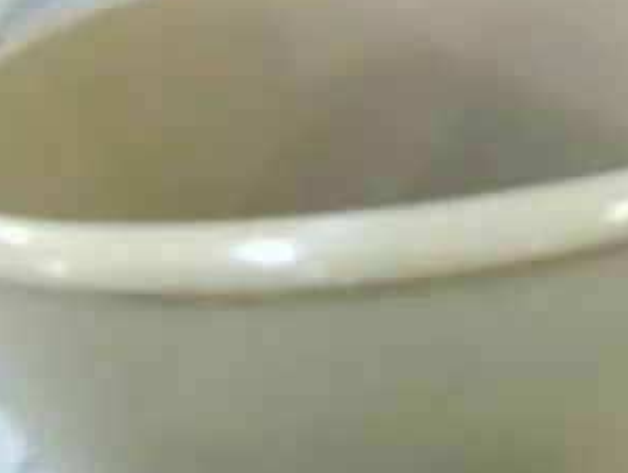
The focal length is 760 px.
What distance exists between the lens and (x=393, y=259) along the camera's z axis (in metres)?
0.041

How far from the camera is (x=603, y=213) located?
4.0 centimetres

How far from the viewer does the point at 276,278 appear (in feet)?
0.136

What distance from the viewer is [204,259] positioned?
0.139 feet

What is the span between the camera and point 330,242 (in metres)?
0.041
